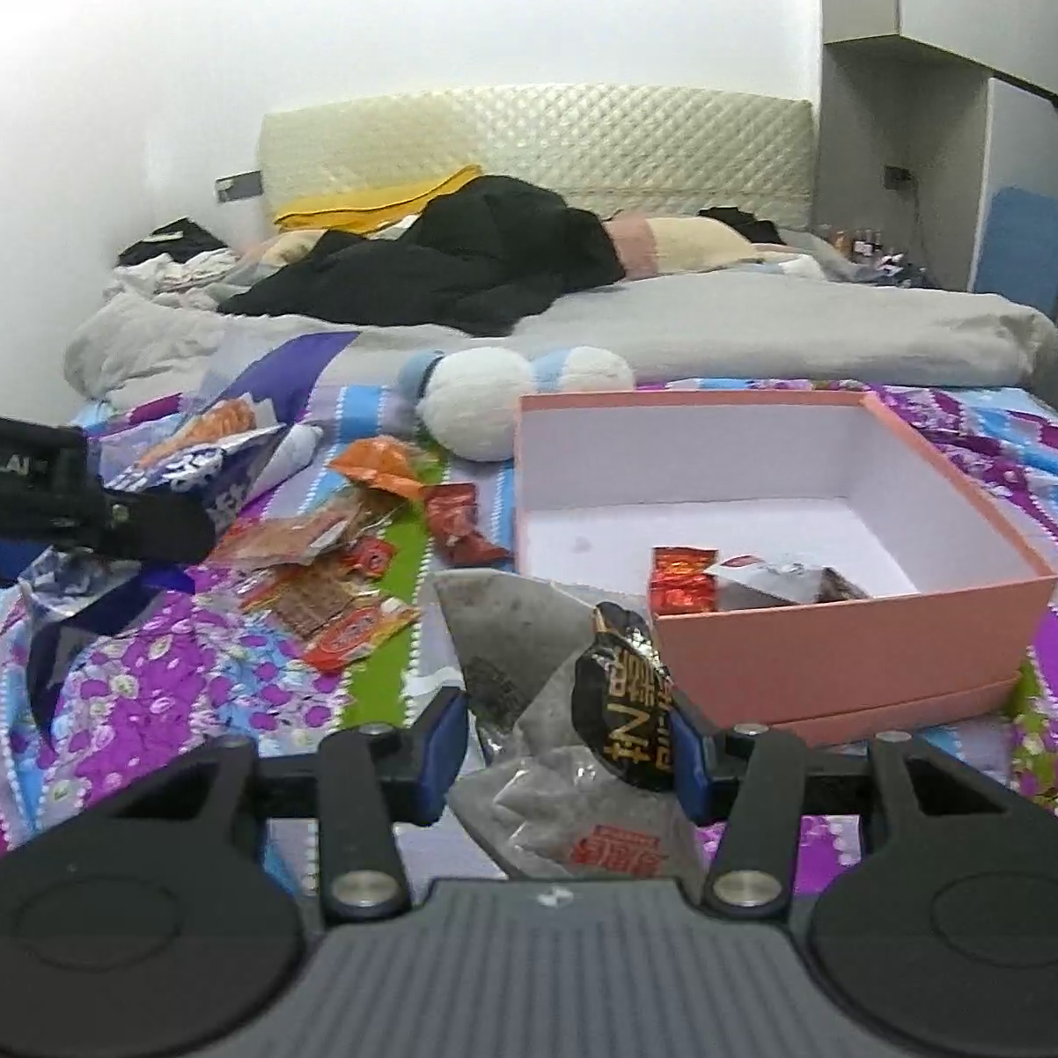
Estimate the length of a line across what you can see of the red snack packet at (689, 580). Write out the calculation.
Actual size ≈ 5.1 cm
Edge pixels: (650, 580), (715, 580)
Size in pixels = 715 - 650 = 65 px
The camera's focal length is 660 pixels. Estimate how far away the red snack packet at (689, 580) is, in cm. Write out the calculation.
Distance from the camera = focal length * actual size / size in pixels = 660 * 5.1 / 65 = 51.8 cm
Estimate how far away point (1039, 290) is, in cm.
136.9
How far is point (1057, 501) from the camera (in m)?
0.598
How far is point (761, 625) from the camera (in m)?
0.315
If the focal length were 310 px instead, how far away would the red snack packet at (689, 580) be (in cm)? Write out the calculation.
Distance from the camera = focal length * actual size / size in pixels = 310 * 5.1 / 65 = 24.3 cm
